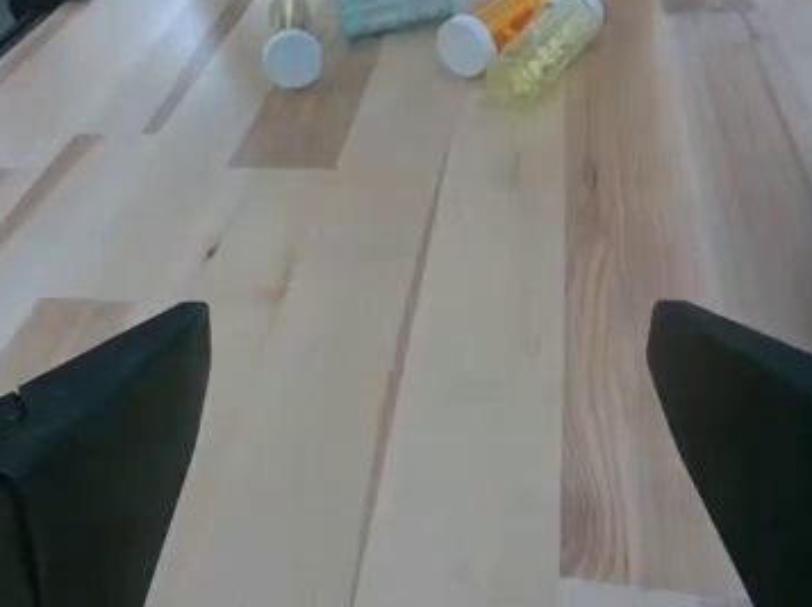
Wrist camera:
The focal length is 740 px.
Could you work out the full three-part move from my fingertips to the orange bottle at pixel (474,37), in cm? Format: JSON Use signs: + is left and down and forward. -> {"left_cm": -3.6, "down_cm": -1.1, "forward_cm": 21.9}
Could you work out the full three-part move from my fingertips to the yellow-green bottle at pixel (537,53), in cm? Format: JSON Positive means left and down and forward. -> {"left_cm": -6.2, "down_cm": -0.6, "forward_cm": 21.0}
